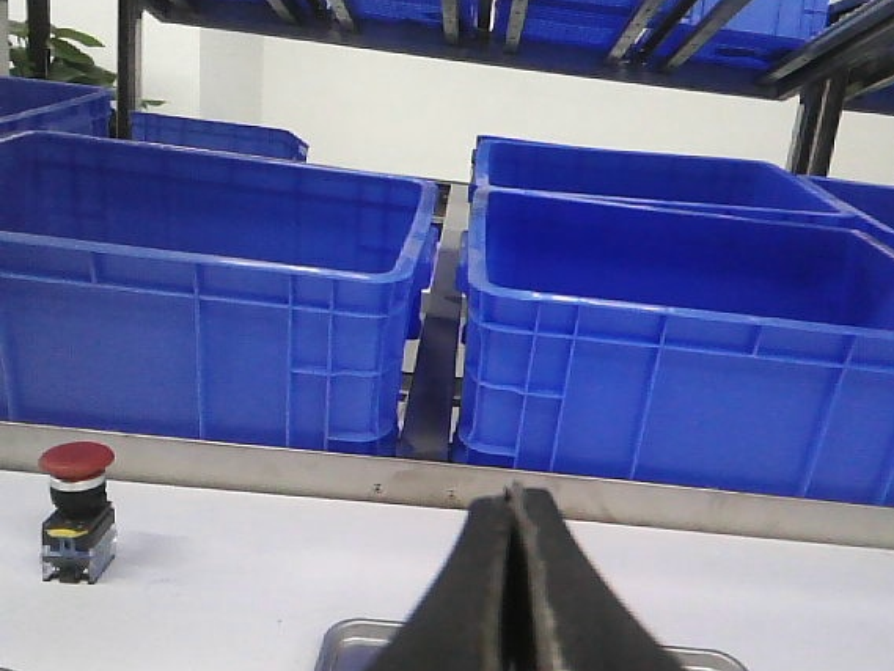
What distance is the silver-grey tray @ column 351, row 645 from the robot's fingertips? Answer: 35cm.
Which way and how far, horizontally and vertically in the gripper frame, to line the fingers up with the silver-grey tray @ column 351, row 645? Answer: 9cm left / 24cm down.
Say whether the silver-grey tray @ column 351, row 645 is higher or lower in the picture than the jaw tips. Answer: Lower.
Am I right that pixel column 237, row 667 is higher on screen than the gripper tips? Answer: No.
